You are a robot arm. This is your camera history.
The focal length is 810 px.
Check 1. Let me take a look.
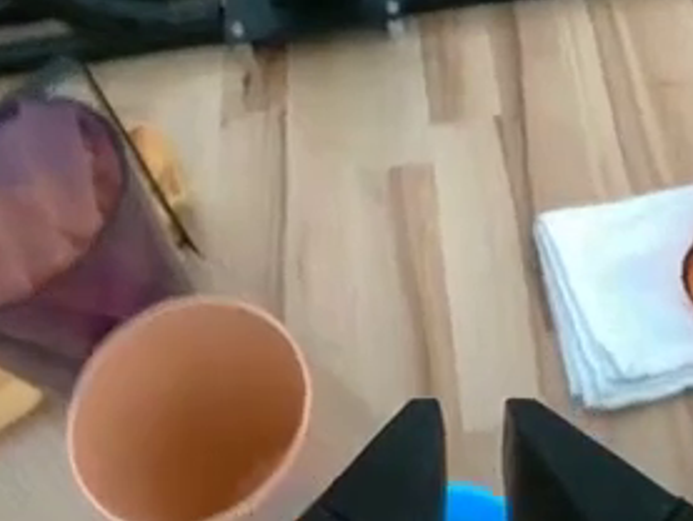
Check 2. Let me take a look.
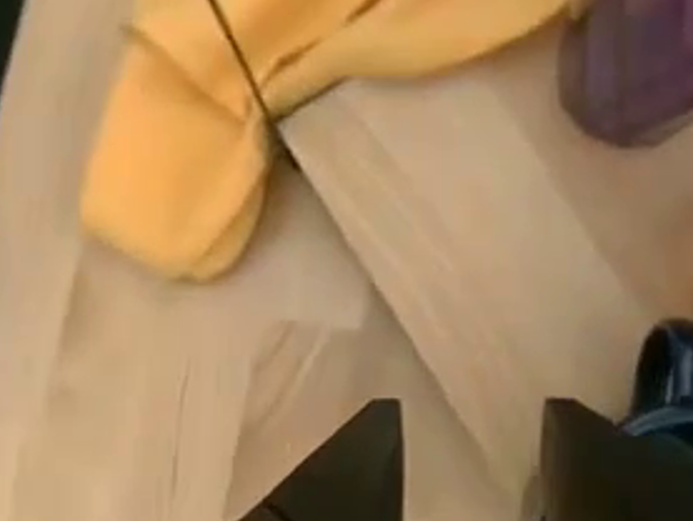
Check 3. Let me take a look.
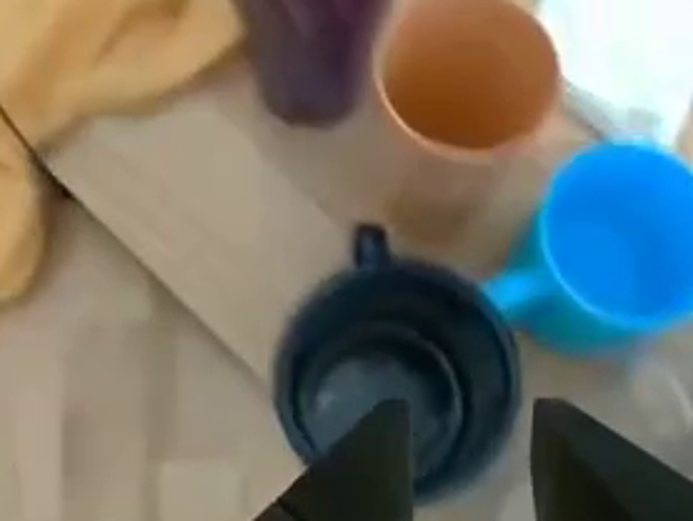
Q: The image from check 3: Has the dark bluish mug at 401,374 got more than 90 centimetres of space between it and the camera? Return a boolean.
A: False
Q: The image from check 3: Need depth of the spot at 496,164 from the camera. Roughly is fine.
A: Roughly 32 centimetres
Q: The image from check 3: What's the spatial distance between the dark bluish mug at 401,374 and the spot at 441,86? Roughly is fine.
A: Roughly 15 centimetres
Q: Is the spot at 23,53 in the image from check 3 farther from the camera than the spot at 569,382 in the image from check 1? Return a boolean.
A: True
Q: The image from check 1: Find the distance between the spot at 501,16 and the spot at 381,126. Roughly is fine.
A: Roughly 12 centimetres
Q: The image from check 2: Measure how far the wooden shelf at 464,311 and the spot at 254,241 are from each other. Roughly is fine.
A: Roughly 11 centimetres
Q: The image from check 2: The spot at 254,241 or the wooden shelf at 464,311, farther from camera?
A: The spot at 254,241
